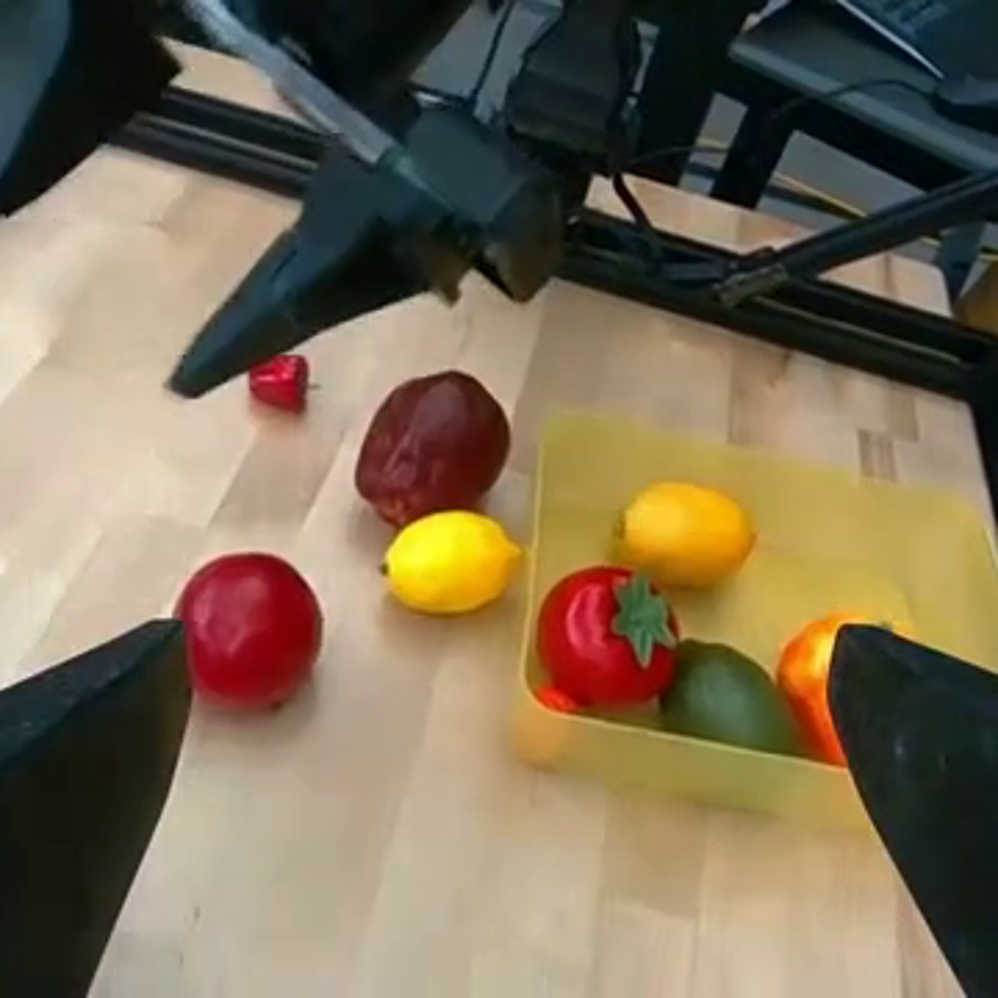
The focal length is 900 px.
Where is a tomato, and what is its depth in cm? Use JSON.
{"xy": [608, 627], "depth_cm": 41.0}
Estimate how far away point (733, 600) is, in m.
0.510
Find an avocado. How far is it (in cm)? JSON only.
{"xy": [724, 705], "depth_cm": 41.5}
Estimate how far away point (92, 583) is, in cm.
45.2
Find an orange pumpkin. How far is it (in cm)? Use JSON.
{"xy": [805, 661], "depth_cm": 43.9}
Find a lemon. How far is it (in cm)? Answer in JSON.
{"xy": [456, 555], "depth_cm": 44.5}
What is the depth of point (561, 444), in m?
0.502
